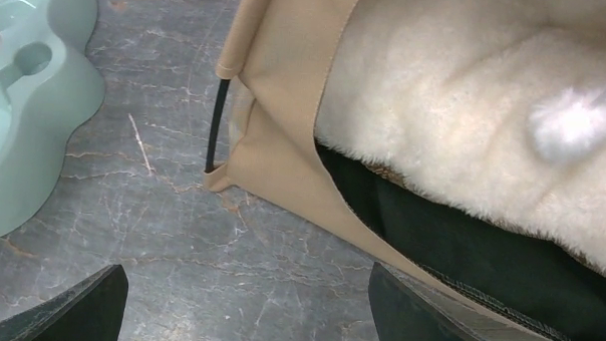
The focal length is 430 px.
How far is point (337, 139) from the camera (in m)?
0.31
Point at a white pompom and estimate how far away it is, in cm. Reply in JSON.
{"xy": [575, 122], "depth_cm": 21.4}
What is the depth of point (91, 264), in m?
0.35
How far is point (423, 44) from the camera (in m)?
0.27
